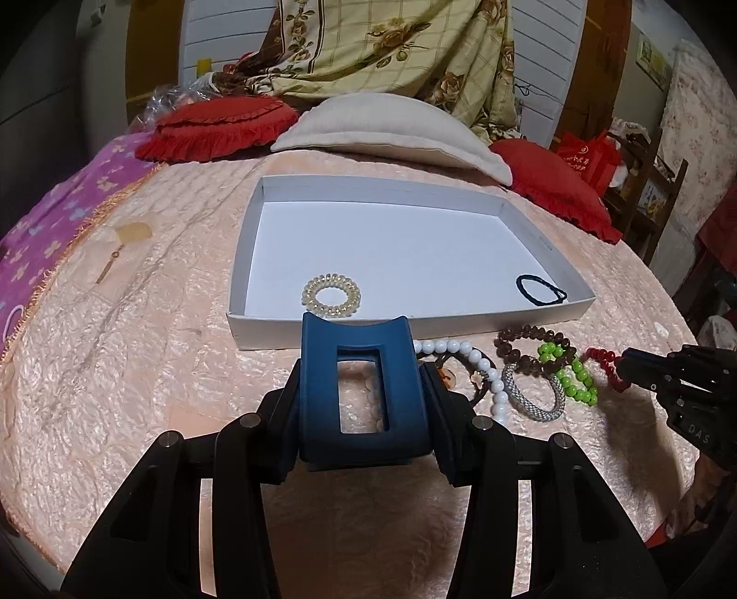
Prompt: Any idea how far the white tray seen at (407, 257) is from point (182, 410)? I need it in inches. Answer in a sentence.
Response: The straight-line distance between the white tray seen at (407, 257) and point (182, 410) is 8.8 inches.

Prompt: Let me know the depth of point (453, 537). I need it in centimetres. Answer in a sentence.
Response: Point (453, 537) sits 10.5 centimetres from the camera.

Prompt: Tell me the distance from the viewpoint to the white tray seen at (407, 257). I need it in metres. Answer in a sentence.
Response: Along the camera's viewing axis, the white tray seen at (407, 257) is 0.263 metres out.

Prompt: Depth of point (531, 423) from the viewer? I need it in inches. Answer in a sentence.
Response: Point (531, 423) is at a depth of 6.3 inches.

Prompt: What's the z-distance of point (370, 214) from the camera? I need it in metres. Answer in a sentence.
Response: In camera coordinates, point (370, 214) has a depth of 0.310 metres.

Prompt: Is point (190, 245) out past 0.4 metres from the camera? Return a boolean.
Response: false

